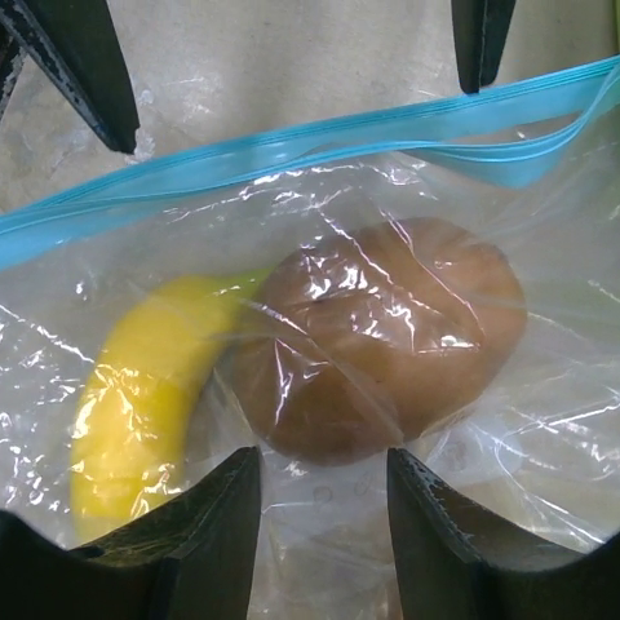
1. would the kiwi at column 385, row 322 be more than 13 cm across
No.
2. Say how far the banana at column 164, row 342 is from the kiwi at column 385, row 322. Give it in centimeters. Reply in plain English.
Roughly 6.9 cm.
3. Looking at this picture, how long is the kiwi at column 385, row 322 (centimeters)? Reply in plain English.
It's about 9.1 cm long.
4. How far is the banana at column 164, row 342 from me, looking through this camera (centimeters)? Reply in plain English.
I'd say 17.4 cm.
